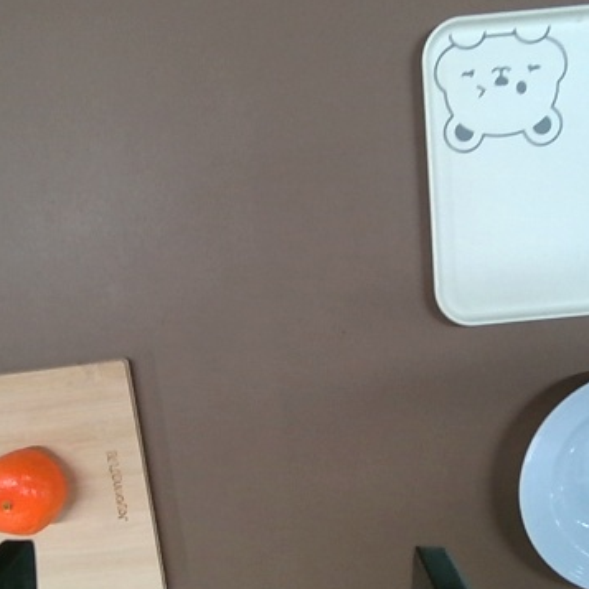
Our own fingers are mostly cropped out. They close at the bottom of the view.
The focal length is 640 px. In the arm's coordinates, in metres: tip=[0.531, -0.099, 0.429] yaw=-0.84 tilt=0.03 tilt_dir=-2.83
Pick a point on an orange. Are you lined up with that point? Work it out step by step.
Orange: at (22, 490)
Going straight down, the gripper lands at: (261, 352)
Gap right in the image ≈ -0.206 m
Gap up in the image ≈ -0.107 m
Image right, in the arm's axes = (cos(yaw), sin(yaw)) = (cos(-0.84), sin(-0.84)) = (0.667, -0.745)
Image up, in the arm's axes = (-sin(yaw), cos(yaw)) = (0.745, 0.667)
Move = gap right * image right + gap up * image up = -0.206 * (0.667, -0.745) + (-0.107) * (0.745, 0.667) = (-0.217, 0.082) m
New position = tip + move = (0.531, -0.099) + (-0.217, 0.082) = (0.314, -0.017) m
Length of the move = sqrt((-0.217)^2 + 0.082^2) = 0.232 m
Lined up (within 0.02 m)? 0.232 >= 0.02, so no
